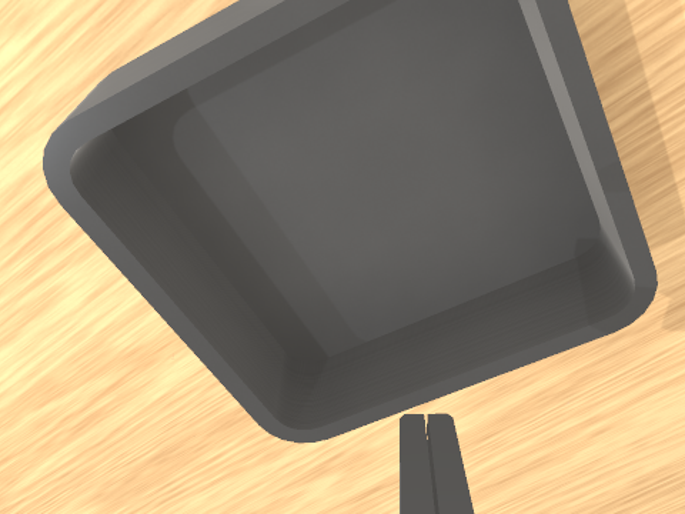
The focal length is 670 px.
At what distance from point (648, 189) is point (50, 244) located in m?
0.202

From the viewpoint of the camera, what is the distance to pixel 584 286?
0.704 ft

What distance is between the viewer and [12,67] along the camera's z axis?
19.8cm

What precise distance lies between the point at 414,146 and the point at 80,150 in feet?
0.311

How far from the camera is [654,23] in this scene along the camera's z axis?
18.6 centimetres

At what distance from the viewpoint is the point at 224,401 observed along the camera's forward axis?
0.896 ft

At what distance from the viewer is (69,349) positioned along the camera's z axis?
258 millimetres

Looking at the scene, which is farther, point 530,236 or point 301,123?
point 530,236

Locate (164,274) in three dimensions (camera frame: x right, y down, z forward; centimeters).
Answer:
(-5.2, 0.5, 20.0)

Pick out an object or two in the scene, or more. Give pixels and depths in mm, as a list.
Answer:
- tray (361, 200): 216 mm

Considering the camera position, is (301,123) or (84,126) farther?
(301,123)

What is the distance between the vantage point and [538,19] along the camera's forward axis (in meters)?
0.156

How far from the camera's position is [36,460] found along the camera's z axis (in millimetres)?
294

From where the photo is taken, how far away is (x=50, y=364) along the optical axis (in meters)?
0.263

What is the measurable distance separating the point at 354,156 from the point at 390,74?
28 millimetres

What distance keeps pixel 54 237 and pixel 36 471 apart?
126 millimetres

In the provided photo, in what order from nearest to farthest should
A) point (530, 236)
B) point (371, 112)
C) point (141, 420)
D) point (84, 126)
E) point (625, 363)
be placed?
point (84, 126), point (371, 112), point (530, 236), point (625, 363), point (141, 420)

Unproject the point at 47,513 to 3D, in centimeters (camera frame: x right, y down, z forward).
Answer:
(-13.5, 11.8, 31.5)
